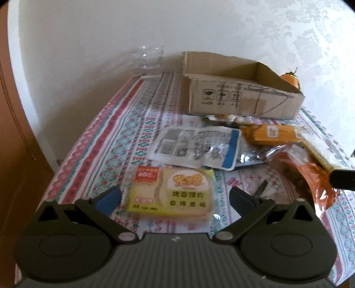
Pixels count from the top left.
the spot at (212, 167) rearward offset from the yellow snack pack @ (171, 195) (cm): 4.9
nearer item, the spot at (197, 68) vs the spot at (252, 99): spot at (252, 99)
farther item, the spot at (155, 168) vs the spot at (214, 224): spot at (155, 168)
the spot at (197, 68) ↔ the yellow snack pack @ (171, 195) distance (cm): 42.3
direct distance the spot at (262, 219)–the spot at (155, 168) (cm): 12.0
depth of the spot at (254, 109) (cm): 27.7
